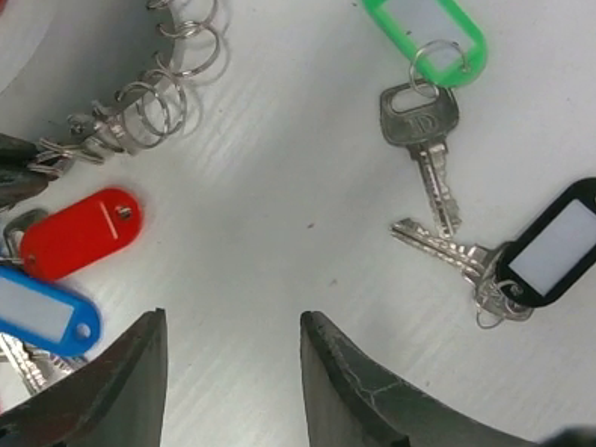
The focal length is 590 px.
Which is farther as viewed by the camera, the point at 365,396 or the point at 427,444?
the point at 365,396

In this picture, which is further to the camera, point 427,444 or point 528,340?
point 528,340

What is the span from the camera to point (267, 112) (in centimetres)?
20.3

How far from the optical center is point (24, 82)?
0.682 feet

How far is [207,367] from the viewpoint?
205 millimetres

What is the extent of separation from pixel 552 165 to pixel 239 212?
0.103 meters

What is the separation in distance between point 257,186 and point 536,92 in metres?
0.095

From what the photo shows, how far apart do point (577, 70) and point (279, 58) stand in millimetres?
95

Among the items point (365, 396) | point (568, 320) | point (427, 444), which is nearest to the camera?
point (427, 444)

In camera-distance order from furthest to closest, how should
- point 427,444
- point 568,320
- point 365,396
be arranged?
point 568,320 → point 365,396 → point 427,444

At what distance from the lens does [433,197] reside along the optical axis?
0.654ft

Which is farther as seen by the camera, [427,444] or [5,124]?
[5,124]

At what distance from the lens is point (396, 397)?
0.090 m

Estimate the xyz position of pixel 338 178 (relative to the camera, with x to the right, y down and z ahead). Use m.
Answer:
(0.013, -0.015, 0.202)

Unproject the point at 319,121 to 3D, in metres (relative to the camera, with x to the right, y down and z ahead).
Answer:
(0.007, -0.034, 0.202)

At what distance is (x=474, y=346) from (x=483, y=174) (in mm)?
57

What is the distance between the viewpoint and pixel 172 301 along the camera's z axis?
20.5 cm

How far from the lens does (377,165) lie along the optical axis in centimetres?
20.1

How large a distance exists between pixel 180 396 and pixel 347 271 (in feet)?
0.244

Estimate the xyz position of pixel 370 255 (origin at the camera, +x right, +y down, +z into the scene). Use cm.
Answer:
(2.4, 1.1, 20.1)

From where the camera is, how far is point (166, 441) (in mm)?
206

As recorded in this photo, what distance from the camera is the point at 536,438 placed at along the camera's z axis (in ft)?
0.650

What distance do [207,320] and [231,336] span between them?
0.40 inches
